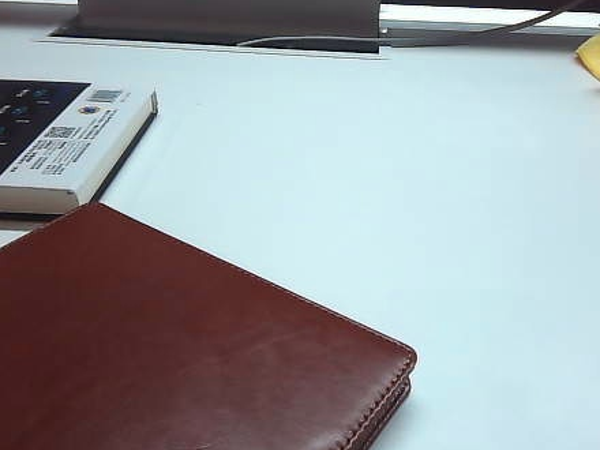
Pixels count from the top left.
Of the point at <85, 381> and the point at <285, 100>, which one is farther from the camera? point at <285, 100>
The point at <543, 172> — depth, in cm? 45.7
Is the point at <157, 422> more distant from the camera than 11cm? yes
What's the camera's distance to the point at <265, 82>, in cm? 60.8
Depth reading at the point at <172, 319>, in cm? 28.5
What's the depth of the point at <356, 356> in this frame, in cm? 26.5
Q: distance between the point at <285, 100> and the point at <356, 356>, in cm? 34.9
Give me the direct distance from the point at <172, 319> to the point at <85, 381>. Use cm. 4.6
